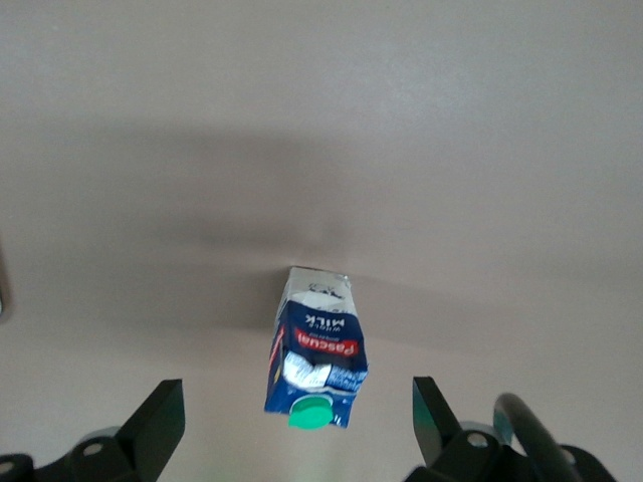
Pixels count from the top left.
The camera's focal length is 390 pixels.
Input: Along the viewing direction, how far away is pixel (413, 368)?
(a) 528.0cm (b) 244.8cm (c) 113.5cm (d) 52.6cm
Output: (d)
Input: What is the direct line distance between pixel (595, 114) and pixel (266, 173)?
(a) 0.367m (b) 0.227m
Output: (a)
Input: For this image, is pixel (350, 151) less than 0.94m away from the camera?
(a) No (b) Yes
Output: (b)
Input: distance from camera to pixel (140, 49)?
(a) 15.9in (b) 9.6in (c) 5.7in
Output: (a)
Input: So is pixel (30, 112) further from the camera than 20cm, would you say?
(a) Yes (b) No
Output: (a)
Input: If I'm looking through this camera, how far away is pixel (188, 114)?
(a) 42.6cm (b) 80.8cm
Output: (a)
